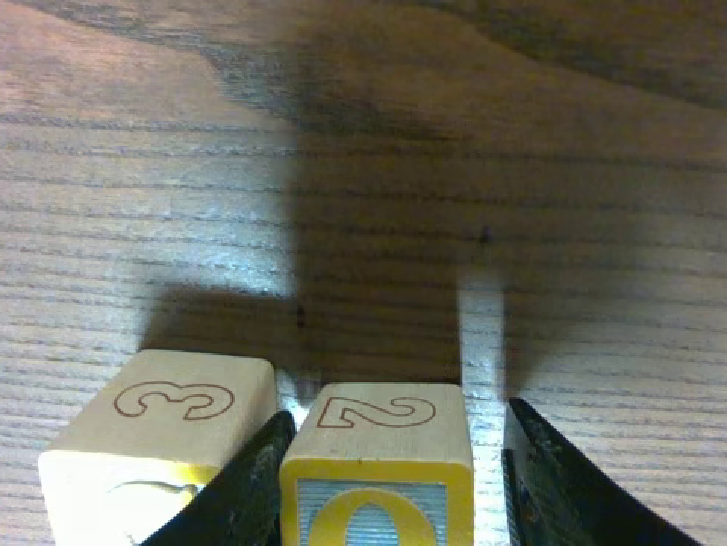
**Question:** What distance is the surface at column 412, row 260 from the camera at in inches?
**Answer:** 3.6

**Question:** What distance is the surface at column 253, row 451 from the camera at in inches?
**Answer:** 3.1

**Question:** What distance is the surface at column 44, row 64 from the camera at in inches?
**Answer:** 3.4

**Question:** What distance is the surface at column 6, row 47 from the camera at in inches?
**Answer:** 3.3

**Question:** What distance is the surface at column 506, row 451 from the camera at in inches?
**Answer:** 3.6

**Question:** What distance is the surface at column 423, row 472 from the camera at in inches?
**Answer:** 2.9

